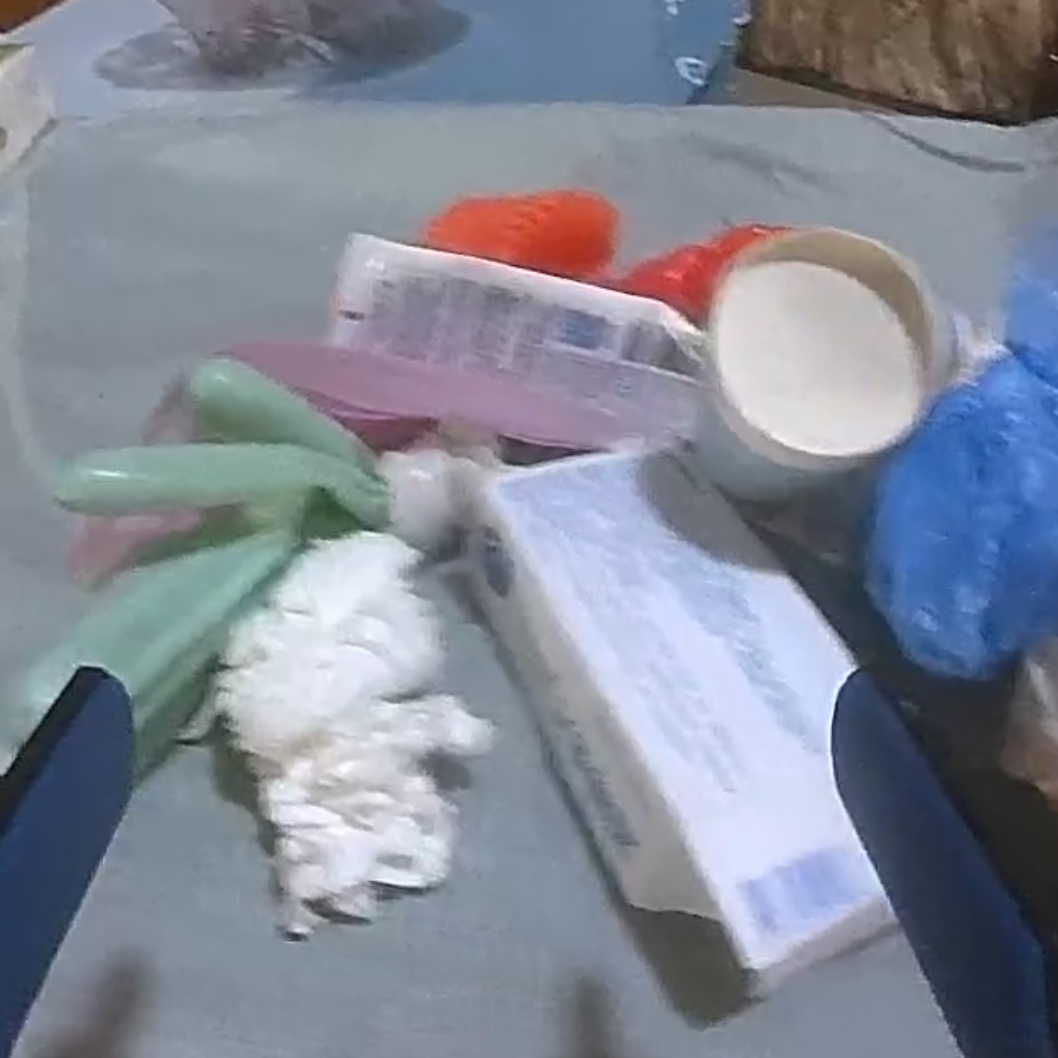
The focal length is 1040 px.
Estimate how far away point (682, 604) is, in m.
0.214
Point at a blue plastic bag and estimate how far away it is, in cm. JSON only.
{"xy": [1031, 512], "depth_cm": 17.8}
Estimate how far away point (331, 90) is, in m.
0.609
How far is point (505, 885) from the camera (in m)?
0.194
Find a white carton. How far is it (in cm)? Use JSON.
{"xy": [684, 679], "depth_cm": 19.8}
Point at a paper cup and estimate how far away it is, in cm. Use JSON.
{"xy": [834, 345], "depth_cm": 20.7}
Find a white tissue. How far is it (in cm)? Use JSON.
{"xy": [318, 687], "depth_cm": 19.7}
